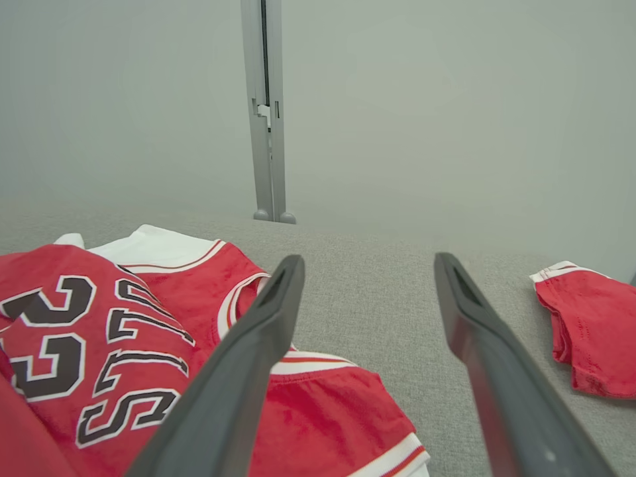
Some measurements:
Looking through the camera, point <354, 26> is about 64 cm away.
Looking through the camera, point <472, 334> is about 7 cm away.
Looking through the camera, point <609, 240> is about 73 cm away.
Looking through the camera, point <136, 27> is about 73 cm away.
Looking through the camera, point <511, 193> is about 72 cm away.
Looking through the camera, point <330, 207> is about 83 cm away.
